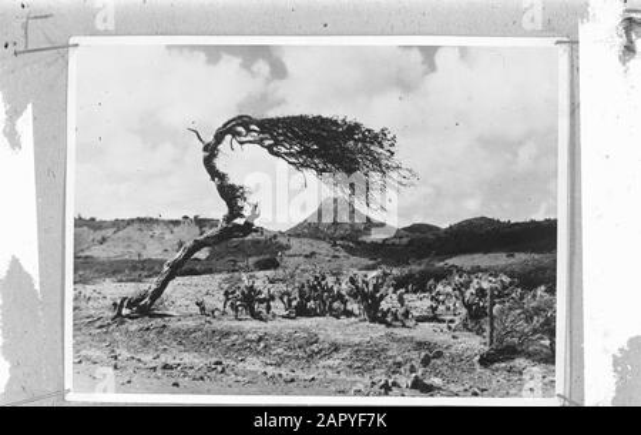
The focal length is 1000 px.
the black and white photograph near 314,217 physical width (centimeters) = 18.0
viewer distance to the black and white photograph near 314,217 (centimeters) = 36.2
